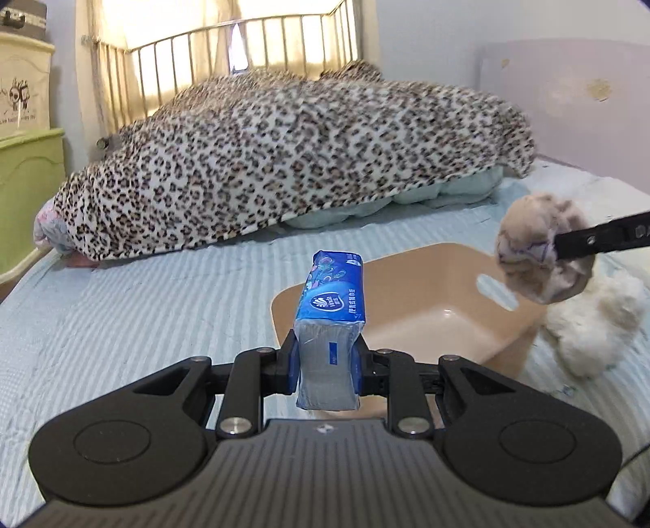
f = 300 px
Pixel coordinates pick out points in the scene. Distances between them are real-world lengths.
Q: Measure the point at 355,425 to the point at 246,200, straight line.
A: Approximately 26.4 in
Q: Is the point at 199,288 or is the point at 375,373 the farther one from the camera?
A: The point at 199,288
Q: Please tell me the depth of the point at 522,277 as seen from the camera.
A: Approximately 7.6 in
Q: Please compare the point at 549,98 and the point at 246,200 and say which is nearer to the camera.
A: The point at 246,200
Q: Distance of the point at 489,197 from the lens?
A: Approximately 33.7 in
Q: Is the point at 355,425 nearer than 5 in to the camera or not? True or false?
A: True
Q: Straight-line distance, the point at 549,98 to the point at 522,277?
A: Approximately 47.8 in
